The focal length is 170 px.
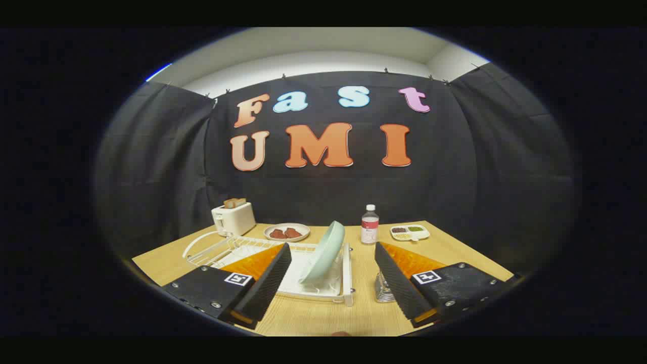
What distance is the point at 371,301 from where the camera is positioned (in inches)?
10.57

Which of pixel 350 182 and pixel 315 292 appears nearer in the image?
pixel 315 292

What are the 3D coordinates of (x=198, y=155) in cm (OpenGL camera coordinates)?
(-91.3, 27.6, -90.5)

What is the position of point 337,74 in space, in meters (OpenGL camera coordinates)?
(0.066, 0.780, -0.755)

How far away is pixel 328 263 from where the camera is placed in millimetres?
273

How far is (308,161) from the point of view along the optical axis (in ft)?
2.721

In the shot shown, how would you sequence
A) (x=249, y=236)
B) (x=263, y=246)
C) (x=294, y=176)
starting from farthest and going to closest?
(x=294, y=176), (x=249, y=236), (x=263, y=246)

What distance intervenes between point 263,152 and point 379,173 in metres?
0.640

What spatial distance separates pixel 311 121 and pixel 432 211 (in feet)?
2.819

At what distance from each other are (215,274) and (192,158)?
1.235m

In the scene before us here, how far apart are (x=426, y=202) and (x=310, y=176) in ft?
2.076

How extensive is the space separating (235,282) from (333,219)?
0.786 metres

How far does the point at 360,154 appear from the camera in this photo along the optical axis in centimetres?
78.9

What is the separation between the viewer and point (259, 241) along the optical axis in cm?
54.5

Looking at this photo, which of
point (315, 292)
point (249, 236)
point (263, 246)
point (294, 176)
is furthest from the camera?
point (294, 176)

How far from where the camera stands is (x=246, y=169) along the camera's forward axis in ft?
2.903

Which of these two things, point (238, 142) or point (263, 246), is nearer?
point (263, 246)

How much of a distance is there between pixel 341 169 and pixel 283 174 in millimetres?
307

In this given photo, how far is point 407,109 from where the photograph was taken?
0.730 m

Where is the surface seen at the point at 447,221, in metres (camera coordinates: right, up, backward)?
(0.687, -0.210, -0.742)

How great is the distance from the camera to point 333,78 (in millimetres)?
761

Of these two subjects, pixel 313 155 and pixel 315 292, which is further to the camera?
pixel 313 155

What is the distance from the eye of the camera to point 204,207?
0.946m
